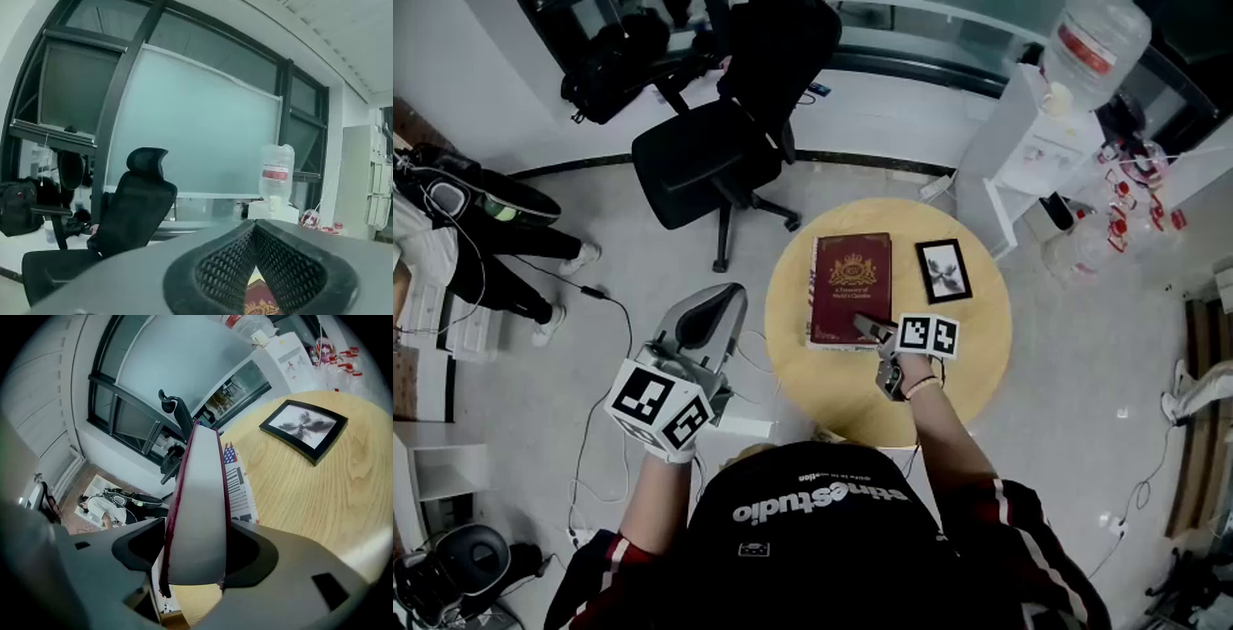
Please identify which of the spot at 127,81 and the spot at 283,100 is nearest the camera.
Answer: The spot at 127,81 is nearer.
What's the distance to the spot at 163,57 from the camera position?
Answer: The depth is 1.34 meters.
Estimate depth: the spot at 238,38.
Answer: Maybe 1.48 meters.
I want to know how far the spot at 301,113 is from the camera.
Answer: That's 1.67 meters.
